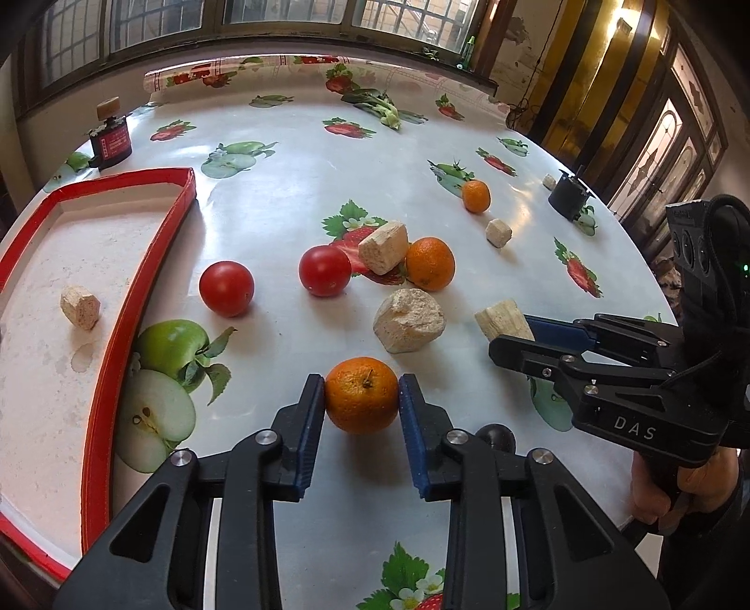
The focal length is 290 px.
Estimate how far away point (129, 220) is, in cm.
18.5
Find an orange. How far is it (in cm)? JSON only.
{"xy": [360, 386], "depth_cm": 11.3}
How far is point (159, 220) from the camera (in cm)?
19.2
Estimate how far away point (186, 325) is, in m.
0.150
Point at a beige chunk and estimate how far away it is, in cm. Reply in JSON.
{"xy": [410, 318], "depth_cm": 15.3}
